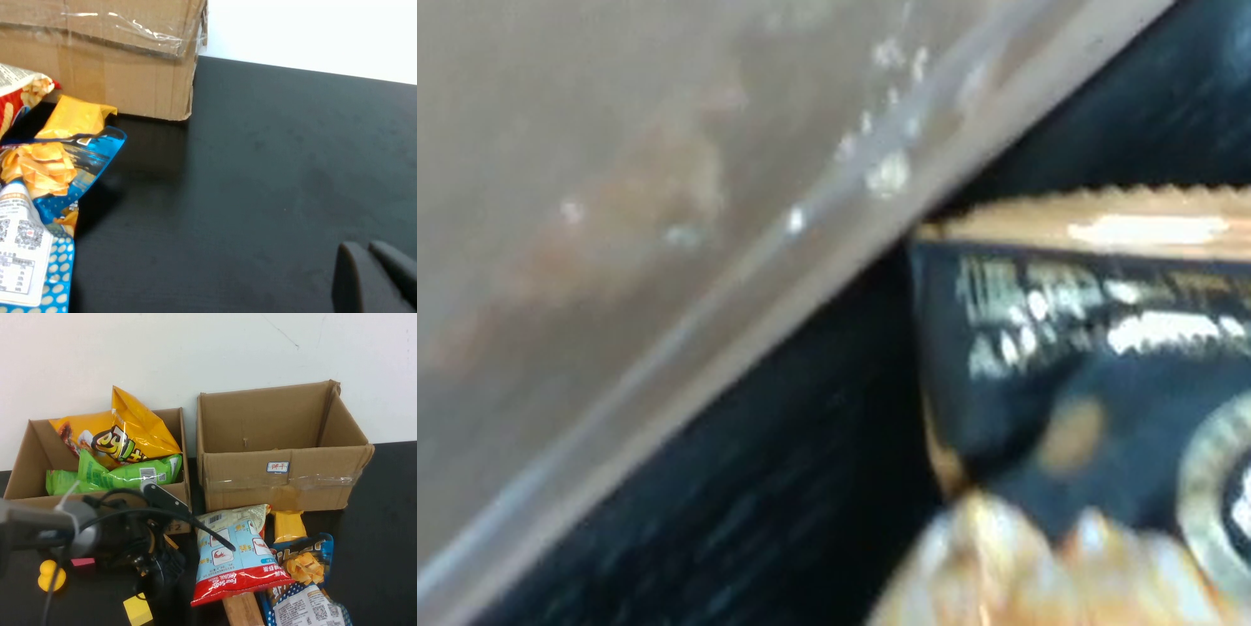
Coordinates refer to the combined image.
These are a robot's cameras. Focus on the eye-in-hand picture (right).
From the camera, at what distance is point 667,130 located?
19.4cm

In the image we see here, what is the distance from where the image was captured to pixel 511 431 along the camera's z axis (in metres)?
0.19

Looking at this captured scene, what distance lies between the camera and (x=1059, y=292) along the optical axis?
15.9 cm

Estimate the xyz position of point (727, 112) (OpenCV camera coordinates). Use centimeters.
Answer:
(-1.3, -2.5, 19.2)

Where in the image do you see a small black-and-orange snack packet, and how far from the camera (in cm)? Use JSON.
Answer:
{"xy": [1123, 611], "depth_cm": 14.5}

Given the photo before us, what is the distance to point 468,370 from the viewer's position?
0.20 meters

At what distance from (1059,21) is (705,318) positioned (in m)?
0.06

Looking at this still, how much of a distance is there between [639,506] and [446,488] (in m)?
0.03

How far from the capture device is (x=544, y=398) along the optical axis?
19.3 centimetres

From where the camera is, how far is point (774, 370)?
183 mm

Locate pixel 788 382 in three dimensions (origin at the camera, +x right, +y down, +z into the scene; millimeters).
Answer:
(-6, 8, 182)

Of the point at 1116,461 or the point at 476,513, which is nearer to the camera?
the point at 1116,461

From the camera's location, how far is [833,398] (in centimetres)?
17.9

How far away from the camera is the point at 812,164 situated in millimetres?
188

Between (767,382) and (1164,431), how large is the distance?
0.173ft

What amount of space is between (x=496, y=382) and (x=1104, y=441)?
0.08 m

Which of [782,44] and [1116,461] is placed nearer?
[1116,461]
